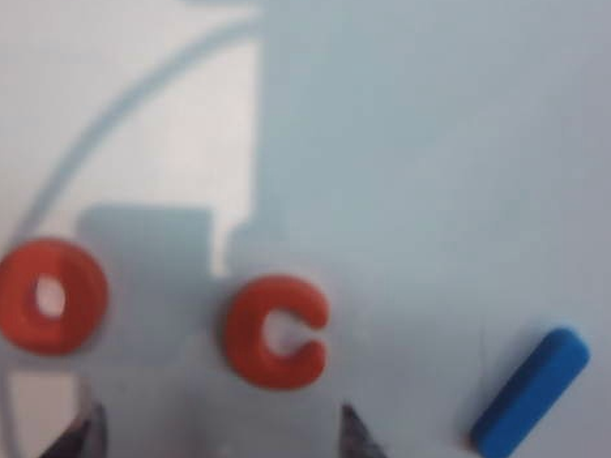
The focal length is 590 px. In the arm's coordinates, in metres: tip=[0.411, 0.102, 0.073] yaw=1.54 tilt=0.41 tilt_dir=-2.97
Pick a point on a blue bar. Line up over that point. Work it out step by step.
Blue bar: at (560, 358)
Spot straight below the gripper: (248, 342)
Error right in the picture: about 0.063 m
Error up in the picture: about 0.001 m
Picture right, in the arm's axes = (cos(yaw), sin(yaw)) = (cos(1.54), sin(1.54)) = (0.031, 1.000)
Picture up, in the arm's axes = (-sin(yaw), cos(yaw)) = (-1.000, 0.031)
Move = error right * picture right + error up * picture up = 0.063 * (0.031, 1.000) + 0.001 * (-1.000, 0.031) = (0.001, 0.063) m
Target = tip + move = (0.411, 0.102) + (0.001, 0.063) = (0.412, 0.165) m
Length of the move = sqrt(0.001^2 + 0.063^2) = 0.063 m
Lined up to begin with (within 0.02 m)? 0.063 >= 0.02, so no
